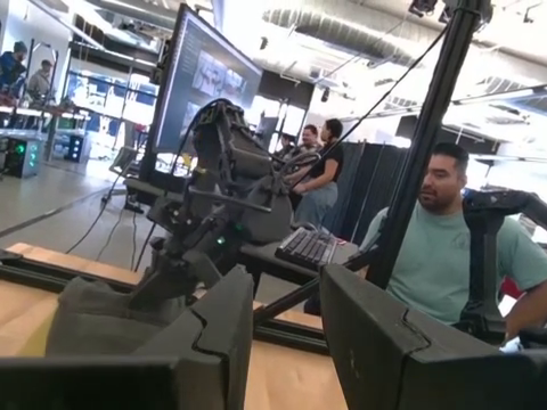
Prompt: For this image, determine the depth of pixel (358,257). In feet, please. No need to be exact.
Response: roughly 2 ft

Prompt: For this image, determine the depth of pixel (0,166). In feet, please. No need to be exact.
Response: roughly 14 ft

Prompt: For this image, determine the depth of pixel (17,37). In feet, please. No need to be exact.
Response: roughly 14 ft

